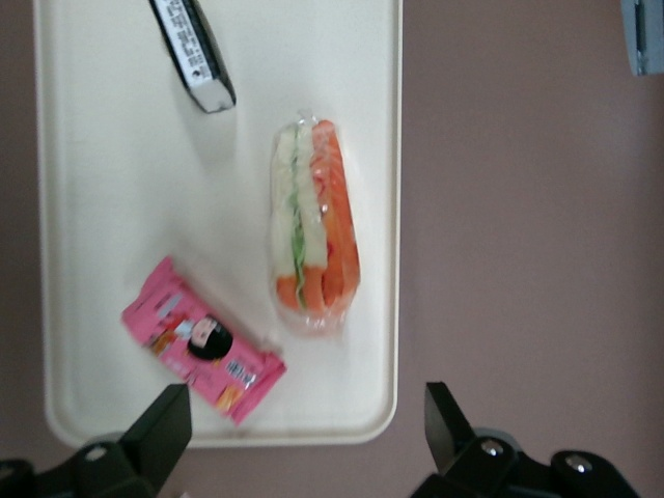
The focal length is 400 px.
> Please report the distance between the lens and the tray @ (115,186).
Approximately 30.2cm.
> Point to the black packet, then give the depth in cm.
(194,47), 24.8cm
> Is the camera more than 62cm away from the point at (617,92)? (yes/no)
no
